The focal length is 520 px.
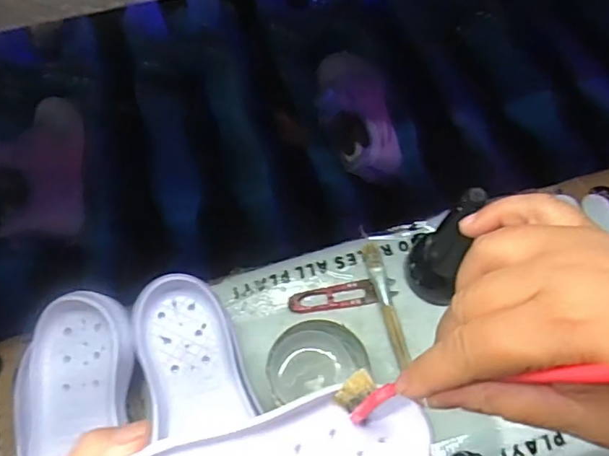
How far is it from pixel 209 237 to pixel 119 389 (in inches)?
8.47

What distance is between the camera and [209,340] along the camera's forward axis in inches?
16.95

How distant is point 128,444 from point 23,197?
1.445ft

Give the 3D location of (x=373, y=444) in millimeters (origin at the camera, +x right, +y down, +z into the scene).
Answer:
(39, 123, 294)

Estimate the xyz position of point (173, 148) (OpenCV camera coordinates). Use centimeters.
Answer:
(-16.8, -10.1, 66.8)

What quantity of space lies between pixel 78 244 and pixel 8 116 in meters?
0.230

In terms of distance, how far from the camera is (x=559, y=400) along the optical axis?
188 mm

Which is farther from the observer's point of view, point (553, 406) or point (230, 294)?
point (230, 294)

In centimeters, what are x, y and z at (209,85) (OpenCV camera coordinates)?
(-13.4, -20.1, 73.5)

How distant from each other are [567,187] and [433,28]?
34.6 cm

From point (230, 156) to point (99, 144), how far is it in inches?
6.33

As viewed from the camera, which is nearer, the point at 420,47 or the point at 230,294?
the point at 230,294

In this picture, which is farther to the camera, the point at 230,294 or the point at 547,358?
the point at 230,294

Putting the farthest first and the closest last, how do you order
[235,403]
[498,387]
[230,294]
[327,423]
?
1. [230,294]
2. [235,403]
3. [327,423]
4. [498,387]

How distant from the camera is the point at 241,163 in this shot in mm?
662

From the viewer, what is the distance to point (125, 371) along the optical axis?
1.382ft

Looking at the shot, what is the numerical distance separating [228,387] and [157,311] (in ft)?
0.278

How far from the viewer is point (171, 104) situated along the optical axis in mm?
710

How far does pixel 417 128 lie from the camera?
66.0 cm

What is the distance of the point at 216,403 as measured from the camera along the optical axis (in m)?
0.413

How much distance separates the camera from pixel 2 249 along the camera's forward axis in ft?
1.862

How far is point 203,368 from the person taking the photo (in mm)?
422

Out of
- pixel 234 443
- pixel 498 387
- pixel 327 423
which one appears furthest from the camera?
pixel 327 423
